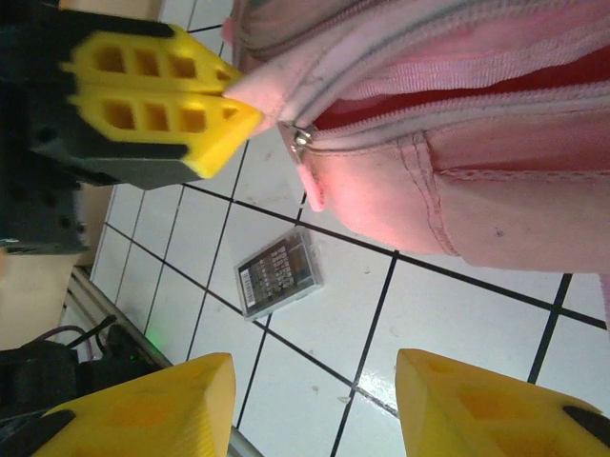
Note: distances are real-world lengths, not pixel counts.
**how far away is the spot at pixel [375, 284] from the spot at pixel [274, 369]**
About 123 mm.

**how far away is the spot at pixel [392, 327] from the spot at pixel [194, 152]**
About 184 mm.

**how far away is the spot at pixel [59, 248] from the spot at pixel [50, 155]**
About 37 mm.

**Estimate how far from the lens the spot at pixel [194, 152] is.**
About 137 mm.

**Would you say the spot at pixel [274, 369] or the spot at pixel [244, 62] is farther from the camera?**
The spot at pixel [274, 369].

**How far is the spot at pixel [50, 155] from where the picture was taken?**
About 127 mm.

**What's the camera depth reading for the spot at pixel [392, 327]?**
About 259 mm.

